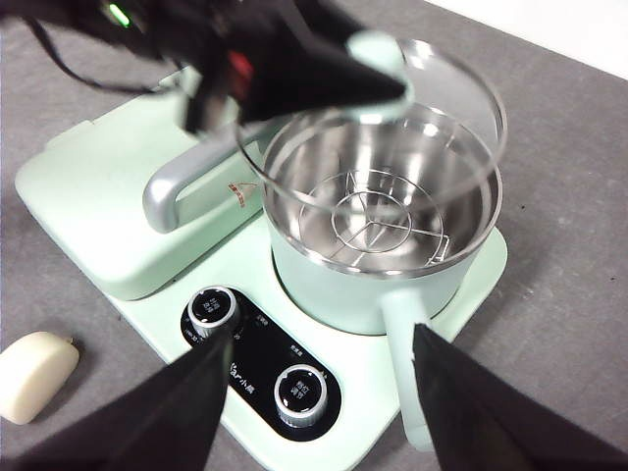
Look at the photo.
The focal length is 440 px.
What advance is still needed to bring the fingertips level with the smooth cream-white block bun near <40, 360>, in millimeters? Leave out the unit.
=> 164
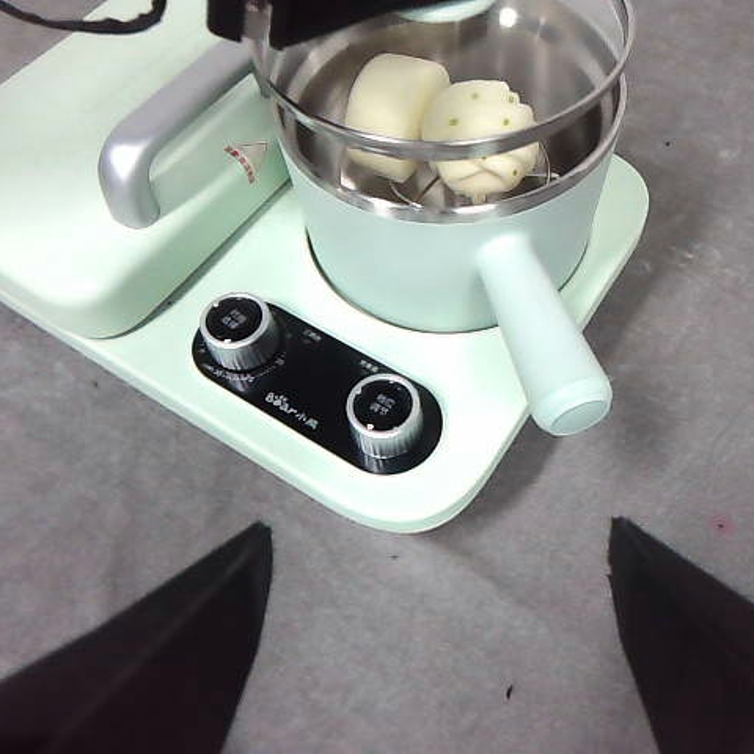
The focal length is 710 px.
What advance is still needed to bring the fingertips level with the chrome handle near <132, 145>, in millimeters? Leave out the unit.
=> 235
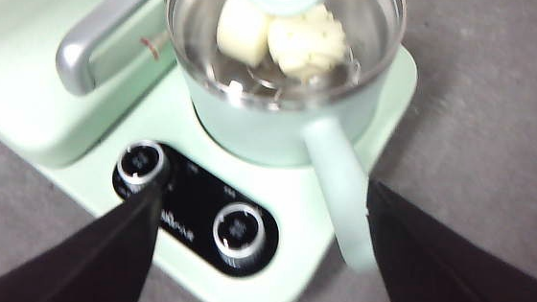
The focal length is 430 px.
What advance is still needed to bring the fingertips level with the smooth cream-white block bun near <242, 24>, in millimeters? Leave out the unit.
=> 203
